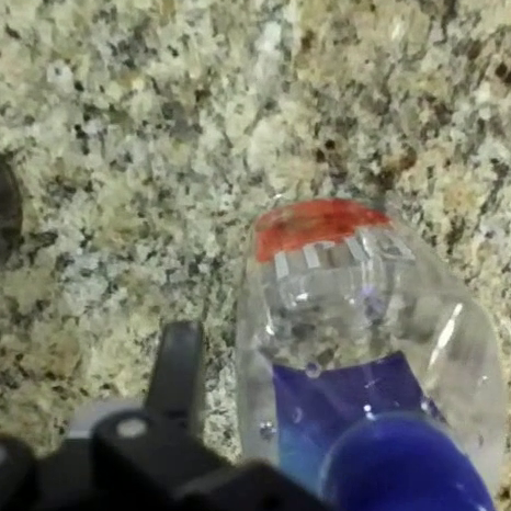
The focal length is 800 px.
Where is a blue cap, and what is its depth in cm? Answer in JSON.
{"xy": [400, 477], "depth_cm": 14.0}
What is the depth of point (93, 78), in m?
0.290
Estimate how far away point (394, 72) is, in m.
0.294
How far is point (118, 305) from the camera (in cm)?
31.4
